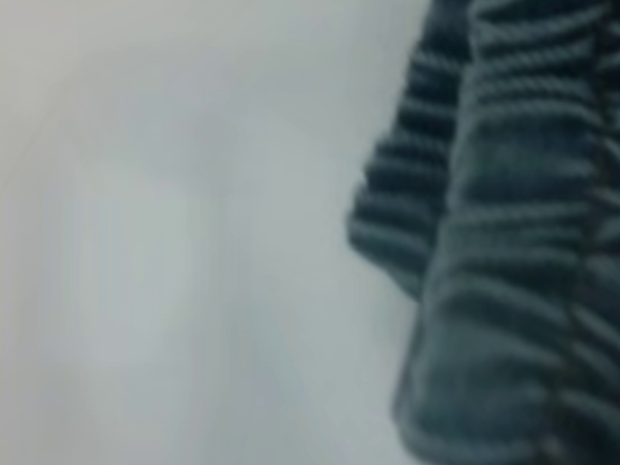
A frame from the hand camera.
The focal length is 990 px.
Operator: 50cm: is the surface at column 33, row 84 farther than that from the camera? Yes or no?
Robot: no
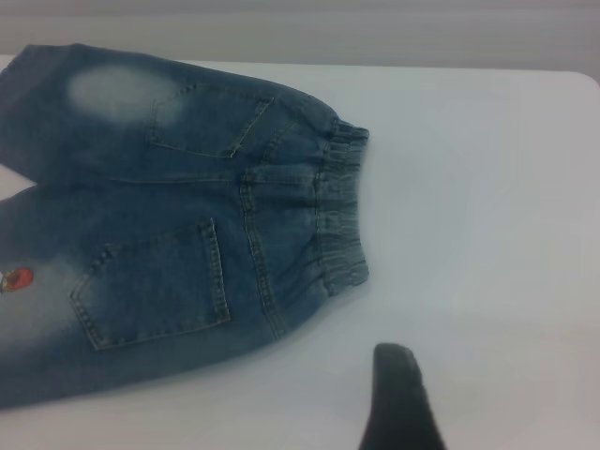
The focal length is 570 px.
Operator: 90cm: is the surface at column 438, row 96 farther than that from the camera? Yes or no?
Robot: no
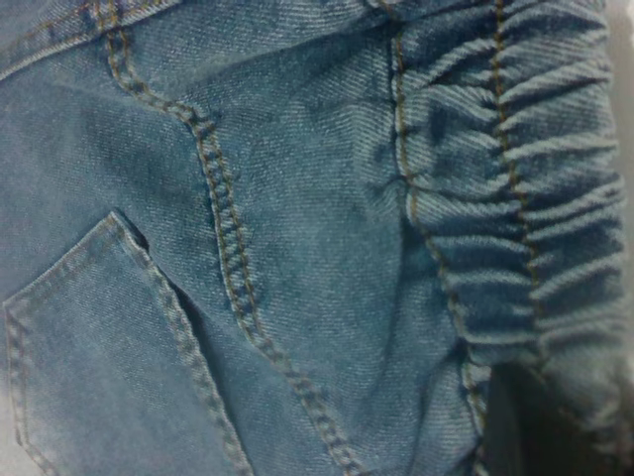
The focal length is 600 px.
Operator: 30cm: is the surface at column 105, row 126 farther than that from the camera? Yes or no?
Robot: no
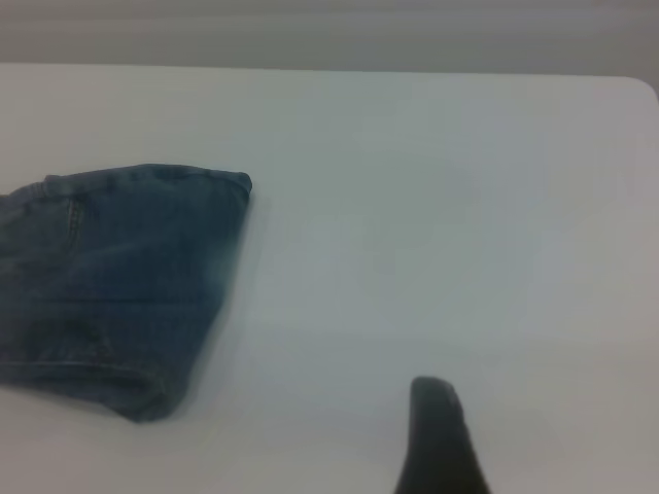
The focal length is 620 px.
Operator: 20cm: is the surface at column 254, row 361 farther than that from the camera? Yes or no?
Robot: yes
